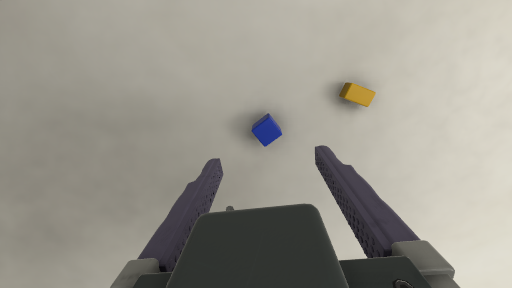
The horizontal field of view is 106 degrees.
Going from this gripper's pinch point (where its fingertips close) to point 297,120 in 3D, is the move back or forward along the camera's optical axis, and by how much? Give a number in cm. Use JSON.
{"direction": "forward", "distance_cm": 10.7}

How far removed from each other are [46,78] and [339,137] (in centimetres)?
42.1

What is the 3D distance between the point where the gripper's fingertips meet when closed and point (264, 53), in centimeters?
15.2

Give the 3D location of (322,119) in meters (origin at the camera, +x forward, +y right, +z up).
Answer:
(0.273, 0.094, 0.035)

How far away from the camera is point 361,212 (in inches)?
3.36

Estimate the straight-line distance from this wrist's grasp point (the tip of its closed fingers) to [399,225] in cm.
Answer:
10.5

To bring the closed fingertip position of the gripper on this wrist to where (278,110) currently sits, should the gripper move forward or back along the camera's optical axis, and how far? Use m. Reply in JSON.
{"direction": "forward", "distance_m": 0.103}

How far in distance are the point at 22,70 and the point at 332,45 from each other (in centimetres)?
41.8

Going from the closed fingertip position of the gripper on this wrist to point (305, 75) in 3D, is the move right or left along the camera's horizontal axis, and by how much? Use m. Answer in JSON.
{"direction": "right", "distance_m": 0.055}

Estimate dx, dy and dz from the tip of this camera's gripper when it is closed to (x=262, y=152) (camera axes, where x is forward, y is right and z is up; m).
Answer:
(0.126, 0.000, 0.002)

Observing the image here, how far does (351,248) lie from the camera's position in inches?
13.91

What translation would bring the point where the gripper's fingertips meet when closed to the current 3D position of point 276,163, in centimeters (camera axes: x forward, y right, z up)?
(13.2, 2.2, -1.6)

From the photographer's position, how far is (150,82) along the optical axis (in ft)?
0.867

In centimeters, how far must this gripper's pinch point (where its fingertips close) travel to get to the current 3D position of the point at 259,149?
12.5

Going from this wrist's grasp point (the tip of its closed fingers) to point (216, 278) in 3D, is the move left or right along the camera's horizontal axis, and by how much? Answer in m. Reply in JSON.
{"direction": "left", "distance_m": 0.017}

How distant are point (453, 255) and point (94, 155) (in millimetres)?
643

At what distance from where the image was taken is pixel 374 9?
22.6 cm

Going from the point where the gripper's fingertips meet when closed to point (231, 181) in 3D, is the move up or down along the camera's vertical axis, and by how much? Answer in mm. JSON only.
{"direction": "down", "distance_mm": 46}

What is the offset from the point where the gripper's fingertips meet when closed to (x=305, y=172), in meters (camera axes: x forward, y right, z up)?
(0.135, 0.068, -0.030)

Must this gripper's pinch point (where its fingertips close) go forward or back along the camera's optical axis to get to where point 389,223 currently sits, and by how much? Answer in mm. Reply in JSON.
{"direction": "back", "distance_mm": 91}
